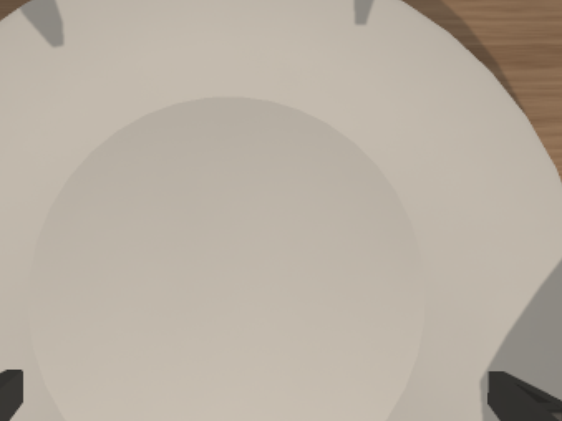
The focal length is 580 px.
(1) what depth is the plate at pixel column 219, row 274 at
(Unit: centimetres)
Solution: 20.6 cm.
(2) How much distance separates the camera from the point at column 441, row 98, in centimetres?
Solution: 21.8 cm.
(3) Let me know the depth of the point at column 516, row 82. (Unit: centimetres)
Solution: 24.2 cm.
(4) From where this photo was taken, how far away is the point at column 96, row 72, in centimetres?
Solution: 20.6 cm.
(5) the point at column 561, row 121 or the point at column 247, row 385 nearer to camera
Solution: The point at column 247, row 385.
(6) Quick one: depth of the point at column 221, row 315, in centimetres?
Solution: 20.4 cm.
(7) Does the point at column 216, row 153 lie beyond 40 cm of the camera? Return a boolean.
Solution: False
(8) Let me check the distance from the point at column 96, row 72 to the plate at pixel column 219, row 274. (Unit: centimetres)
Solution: 8.7 cm.
